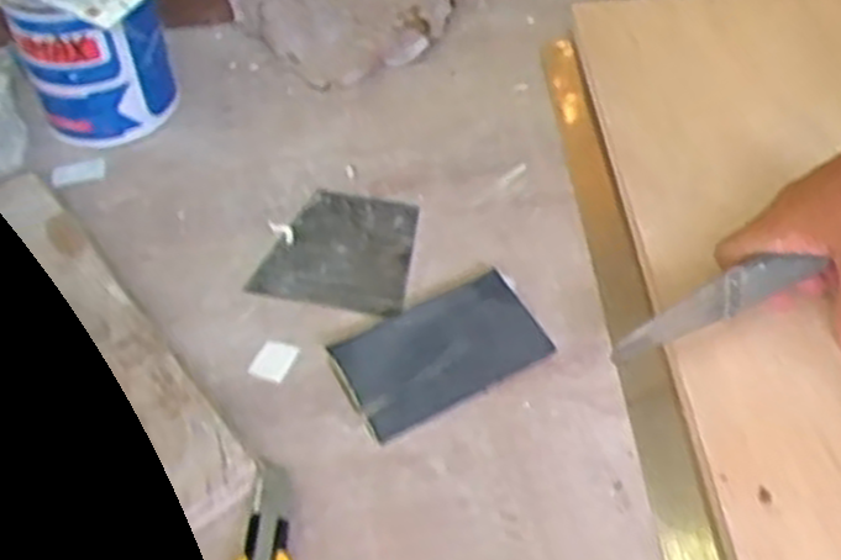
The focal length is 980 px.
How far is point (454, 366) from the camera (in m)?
0.557
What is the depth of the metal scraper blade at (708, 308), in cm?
53.3
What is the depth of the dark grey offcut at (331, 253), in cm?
63.5
